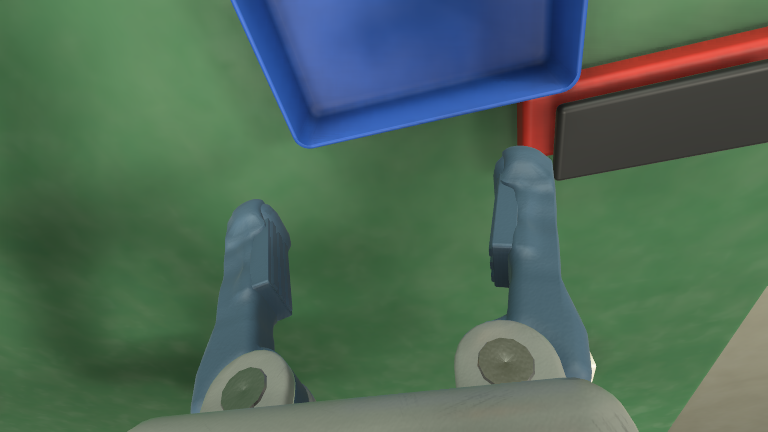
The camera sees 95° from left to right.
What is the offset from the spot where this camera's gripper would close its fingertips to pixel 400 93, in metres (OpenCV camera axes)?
(0.012, -0.084, 0.138)

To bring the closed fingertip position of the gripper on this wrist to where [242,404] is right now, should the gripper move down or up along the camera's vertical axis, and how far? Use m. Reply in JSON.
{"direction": "down", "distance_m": 0.041}

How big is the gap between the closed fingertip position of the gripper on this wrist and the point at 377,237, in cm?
23.9

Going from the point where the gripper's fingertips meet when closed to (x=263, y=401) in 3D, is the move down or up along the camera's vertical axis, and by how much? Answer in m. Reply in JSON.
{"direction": "down", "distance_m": 0.041}

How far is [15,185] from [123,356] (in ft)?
1.02

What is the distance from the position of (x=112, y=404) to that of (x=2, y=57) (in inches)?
24.58

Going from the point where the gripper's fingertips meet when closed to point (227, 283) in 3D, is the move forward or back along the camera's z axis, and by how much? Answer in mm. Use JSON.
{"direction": "back", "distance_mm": 24}

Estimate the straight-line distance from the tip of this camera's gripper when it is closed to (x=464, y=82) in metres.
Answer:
0.17

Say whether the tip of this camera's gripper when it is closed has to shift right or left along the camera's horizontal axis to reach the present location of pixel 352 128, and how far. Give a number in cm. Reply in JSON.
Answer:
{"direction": "left", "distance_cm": 2.1}

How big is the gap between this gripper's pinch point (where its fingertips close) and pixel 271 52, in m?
0.15

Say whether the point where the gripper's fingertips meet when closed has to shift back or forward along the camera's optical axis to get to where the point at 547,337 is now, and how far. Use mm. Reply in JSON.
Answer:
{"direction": "back", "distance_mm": 58}

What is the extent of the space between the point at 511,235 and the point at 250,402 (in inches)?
2.59

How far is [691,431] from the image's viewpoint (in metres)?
2.86

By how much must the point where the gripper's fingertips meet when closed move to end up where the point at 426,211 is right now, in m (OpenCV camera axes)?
(0.040, 0.002, 0.215)

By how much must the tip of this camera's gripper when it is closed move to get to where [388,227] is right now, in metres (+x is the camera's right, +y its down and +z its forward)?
(0.004, 0.017, 0.229)

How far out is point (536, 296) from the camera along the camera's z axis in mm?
72

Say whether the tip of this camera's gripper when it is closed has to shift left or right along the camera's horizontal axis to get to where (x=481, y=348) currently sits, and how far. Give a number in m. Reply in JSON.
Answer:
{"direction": "right", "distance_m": 0.018}

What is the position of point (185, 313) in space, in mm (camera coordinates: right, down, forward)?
(-252, 124, 450)

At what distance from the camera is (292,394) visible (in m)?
0.07

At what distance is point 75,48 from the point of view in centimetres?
24.8
